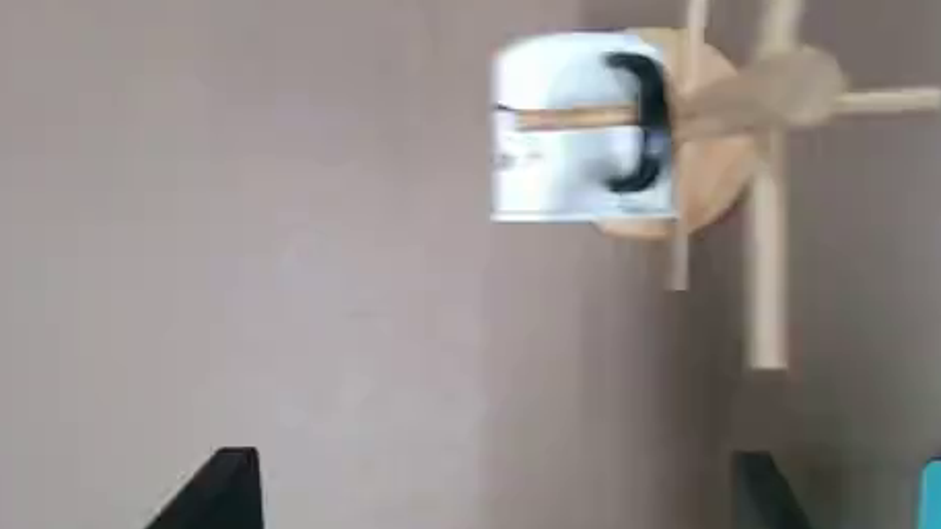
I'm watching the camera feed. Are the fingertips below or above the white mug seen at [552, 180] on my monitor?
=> below
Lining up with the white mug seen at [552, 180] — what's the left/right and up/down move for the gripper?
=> right: 0.4 inches and up: 1.4 inches
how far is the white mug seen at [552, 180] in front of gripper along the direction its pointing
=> ~7.9 inches
